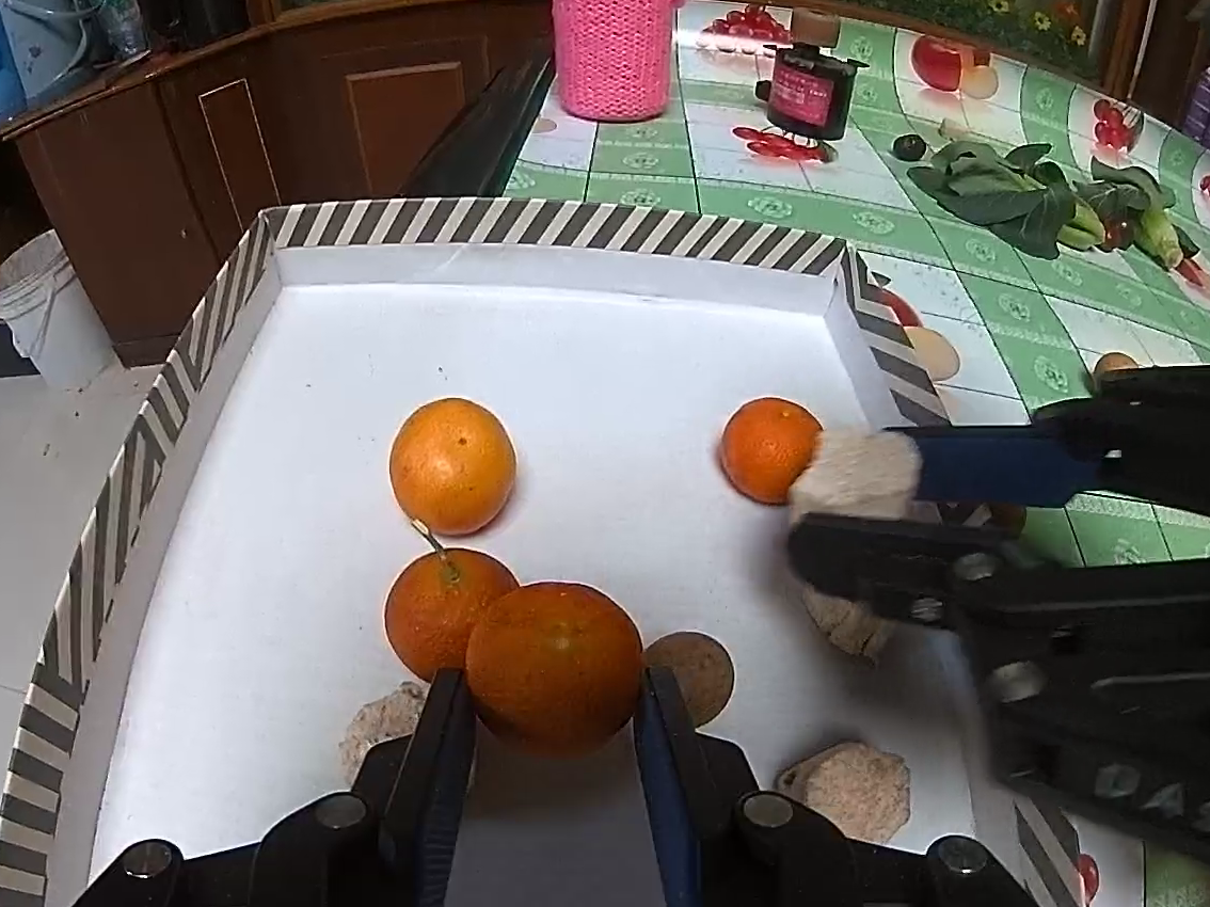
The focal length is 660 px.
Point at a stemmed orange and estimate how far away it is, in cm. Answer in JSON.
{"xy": [442, 609], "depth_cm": 13.2}
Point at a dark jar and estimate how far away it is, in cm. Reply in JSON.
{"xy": [809, 92], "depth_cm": 34.5}
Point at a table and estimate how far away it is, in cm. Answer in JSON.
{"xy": [797, 190], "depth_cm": 31.6}
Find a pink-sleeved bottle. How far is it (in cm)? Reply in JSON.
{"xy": [615, 19], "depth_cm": 31.3}
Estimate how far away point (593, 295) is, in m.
0.236
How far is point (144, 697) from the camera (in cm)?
14.0
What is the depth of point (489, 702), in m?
0.110
